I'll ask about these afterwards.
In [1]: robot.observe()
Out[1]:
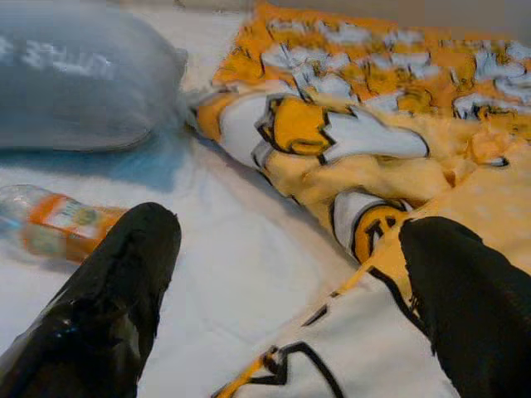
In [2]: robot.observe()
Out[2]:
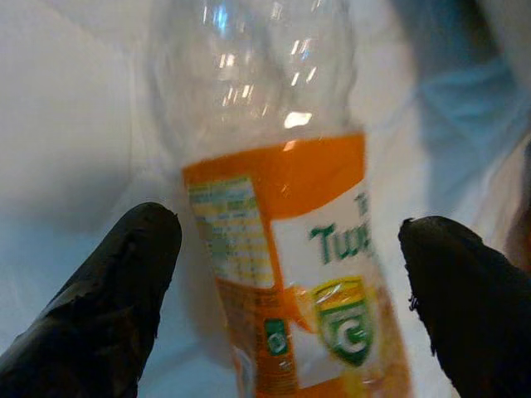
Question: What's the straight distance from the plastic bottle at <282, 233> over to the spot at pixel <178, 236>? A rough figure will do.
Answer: approx. 33 mm

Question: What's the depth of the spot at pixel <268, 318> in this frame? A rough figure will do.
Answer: approx. 93 mm

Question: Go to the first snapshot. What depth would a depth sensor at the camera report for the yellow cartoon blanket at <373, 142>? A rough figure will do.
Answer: approx. 327 mm

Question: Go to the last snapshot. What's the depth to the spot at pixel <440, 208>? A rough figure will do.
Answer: approx. 183 mm

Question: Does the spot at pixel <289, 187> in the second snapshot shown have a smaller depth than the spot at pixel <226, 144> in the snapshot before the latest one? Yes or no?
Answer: yes

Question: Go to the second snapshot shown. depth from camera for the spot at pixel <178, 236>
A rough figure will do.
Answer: approx. 102 mm

